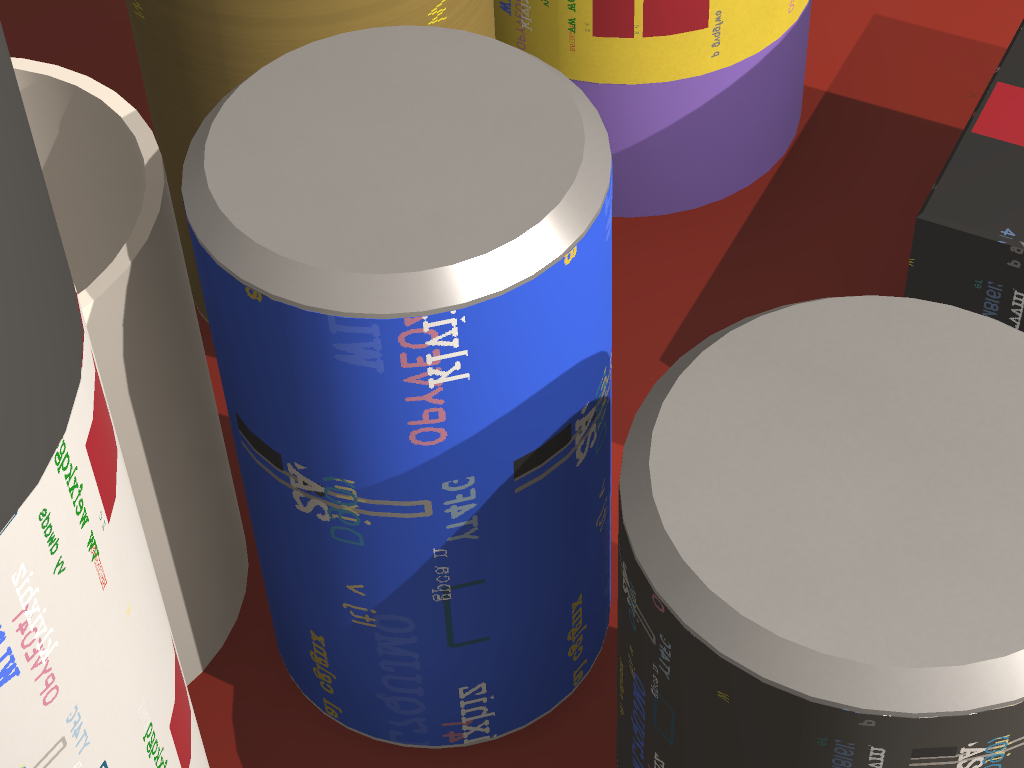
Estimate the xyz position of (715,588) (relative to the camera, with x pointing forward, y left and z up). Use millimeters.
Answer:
(252, -26, -26)

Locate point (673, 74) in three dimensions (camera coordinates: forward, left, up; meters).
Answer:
(0.433, -0.036, 0.069)

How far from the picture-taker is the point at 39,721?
225mm

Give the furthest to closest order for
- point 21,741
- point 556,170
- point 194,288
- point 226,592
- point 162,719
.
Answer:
point 194,288 > point 226,592 > point 556,170 > point 162,719 > point 21,741

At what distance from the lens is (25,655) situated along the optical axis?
21.7 cm

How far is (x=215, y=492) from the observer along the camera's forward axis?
0.364 metres

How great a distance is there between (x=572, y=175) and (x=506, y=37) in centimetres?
15.5

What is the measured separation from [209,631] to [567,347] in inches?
4.51

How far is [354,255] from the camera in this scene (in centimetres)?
28.0

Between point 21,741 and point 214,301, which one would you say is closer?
point 21,741

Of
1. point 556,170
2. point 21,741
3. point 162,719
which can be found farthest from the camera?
point 556,170

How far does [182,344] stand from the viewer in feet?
1.099

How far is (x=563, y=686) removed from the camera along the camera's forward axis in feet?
1.191

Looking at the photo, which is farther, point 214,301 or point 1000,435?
point 214,301

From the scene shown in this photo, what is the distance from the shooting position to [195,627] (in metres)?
0.370

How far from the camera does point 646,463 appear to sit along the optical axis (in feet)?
0.877

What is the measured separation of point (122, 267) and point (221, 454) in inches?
2.71

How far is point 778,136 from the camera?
1.537ft

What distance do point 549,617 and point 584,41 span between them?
14.3cm

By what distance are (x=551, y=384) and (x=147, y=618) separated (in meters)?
0.079

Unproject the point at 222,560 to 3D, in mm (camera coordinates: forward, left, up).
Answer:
(373, 55, -34)

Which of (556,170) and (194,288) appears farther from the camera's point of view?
(194,288)
